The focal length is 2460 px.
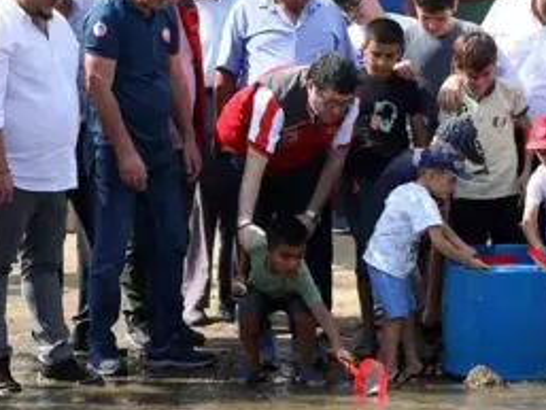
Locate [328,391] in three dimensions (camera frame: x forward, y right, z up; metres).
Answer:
(10.65, 0.24, -0.81)

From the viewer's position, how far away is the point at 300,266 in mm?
10625

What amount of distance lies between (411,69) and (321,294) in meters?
1.11

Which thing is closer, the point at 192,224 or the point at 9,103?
the point at 9,103

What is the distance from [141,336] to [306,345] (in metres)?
0.97

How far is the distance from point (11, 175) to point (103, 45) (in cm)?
79

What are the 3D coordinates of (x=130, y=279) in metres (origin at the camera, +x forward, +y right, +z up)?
(11.49, -0.66, -0.35)

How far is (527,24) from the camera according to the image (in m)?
11.4

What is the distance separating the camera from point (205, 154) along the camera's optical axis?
11536mm

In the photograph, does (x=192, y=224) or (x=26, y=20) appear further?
(x=192, y=224)

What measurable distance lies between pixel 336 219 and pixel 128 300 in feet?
7.48

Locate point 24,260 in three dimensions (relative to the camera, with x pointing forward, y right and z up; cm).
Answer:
(1047, -105, -23)

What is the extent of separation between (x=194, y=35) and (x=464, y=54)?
1314 mm

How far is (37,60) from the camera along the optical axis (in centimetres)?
998

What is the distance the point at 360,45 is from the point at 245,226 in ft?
4.38

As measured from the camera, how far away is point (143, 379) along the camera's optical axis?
10.9 meters

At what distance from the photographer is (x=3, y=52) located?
389 inches

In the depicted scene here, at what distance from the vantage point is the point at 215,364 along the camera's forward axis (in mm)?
11067

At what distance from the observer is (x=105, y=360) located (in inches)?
427

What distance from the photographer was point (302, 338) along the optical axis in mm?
10758
